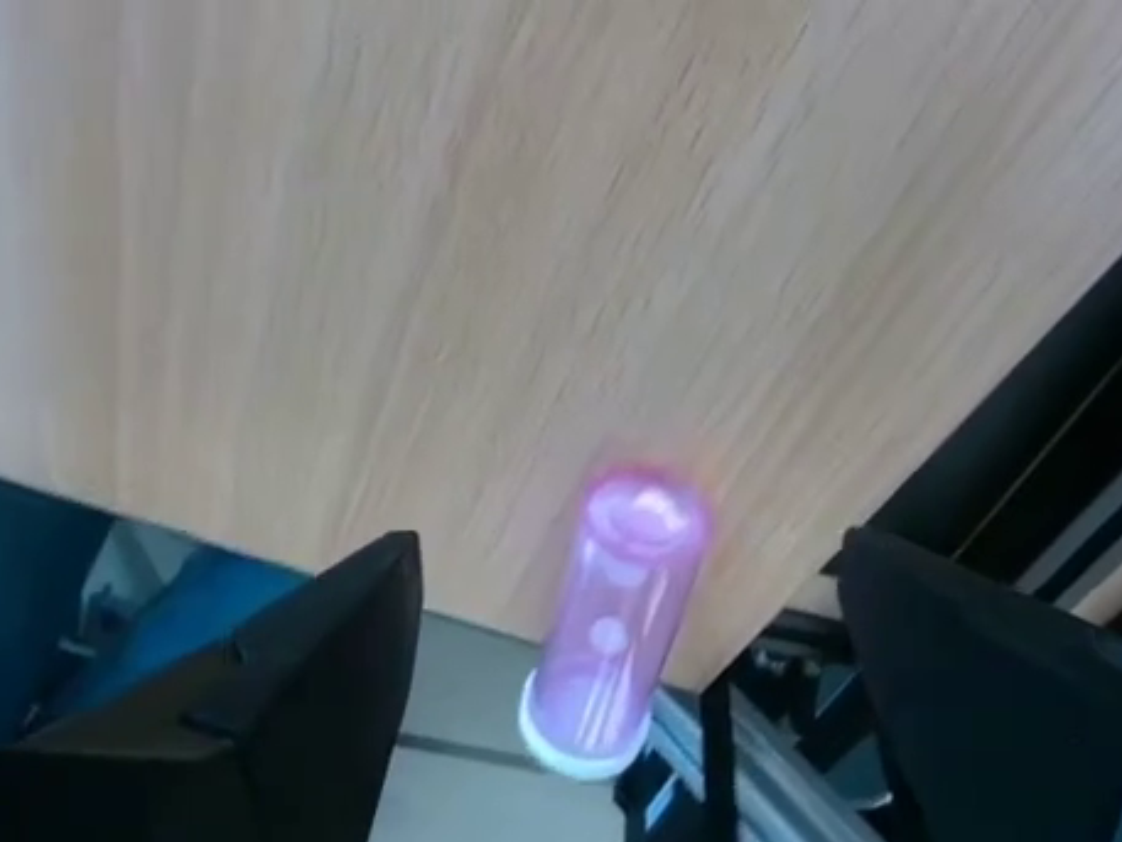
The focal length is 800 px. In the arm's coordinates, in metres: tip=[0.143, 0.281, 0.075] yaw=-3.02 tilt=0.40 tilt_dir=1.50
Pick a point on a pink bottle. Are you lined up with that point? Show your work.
Pink bottle: pixel (642, 538)
Spot straight below the gripper: (656, 415)
Error right in the image ≈ 0.000 m
Error up in the image ≈ -0.020 m
Image right, in the arm's axes = (cos(yaw), sin(yaw)) = (cos(-3.02), sin(-3.02)) = (-0.993, -0.121)
Image up, in the arm's axes = (-sin(yaw), cos(yaw)) = (0.121, -0.993)
Move = error right * image right + error up * image up = 0.000 * (-0.993, -0.121) + (-0.020) * (0.121, -0.993) = (-0.002, 0.020) m
Target = tip + move = (0.143, 0.281) + (-0.002, 0.020) = (0.141, 0.301) m
Distance to move = sqrt((-0.002)^2 + 0.020^2) = 0.02010 m
Lined up (within 0.02 m)? 0.02010 >= 0.02, so no
